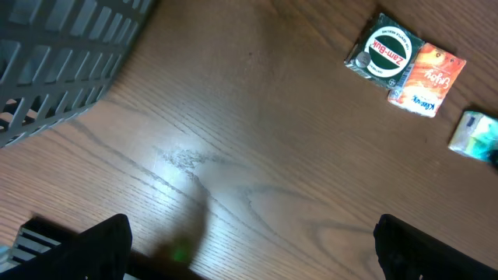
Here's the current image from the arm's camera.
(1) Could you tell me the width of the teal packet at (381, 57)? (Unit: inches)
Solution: 2.7 in
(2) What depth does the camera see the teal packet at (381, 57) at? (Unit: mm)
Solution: 288 mm
